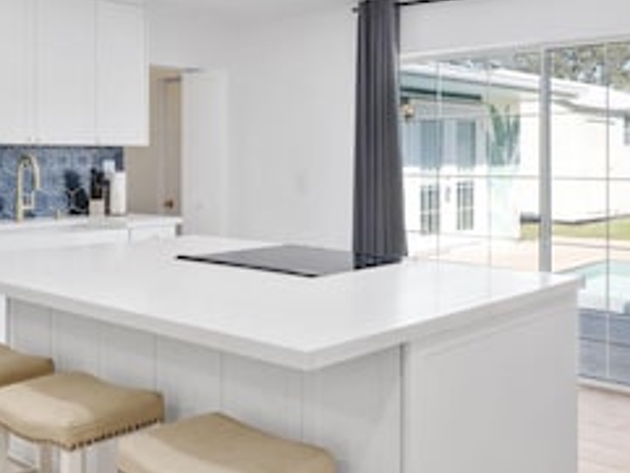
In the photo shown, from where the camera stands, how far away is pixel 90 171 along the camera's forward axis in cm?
563

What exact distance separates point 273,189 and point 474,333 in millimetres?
4129

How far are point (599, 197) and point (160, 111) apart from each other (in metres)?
4.06

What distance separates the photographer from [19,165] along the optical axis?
5226 mm

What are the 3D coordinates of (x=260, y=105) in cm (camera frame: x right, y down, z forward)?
(-42, -103, 628)

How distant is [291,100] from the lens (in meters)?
6.07

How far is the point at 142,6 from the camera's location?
214 inches

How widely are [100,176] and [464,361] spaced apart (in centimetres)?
388

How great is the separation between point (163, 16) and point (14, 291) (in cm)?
387

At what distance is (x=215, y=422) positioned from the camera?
2244mm

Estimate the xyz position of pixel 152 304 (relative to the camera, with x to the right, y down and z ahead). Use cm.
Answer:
(-41, 17, 214)

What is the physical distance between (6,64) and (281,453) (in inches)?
139

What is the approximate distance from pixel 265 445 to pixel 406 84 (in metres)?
3.78

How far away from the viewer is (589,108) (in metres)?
4.60

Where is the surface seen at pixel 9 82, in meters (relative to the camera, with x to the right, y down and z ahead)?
(-1.77, -0.91, 4.76)

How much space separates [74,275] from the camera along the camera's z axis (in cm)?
269

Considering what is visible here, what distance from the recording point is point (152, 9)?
579cm

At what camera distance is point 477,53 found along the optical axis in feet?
16.6
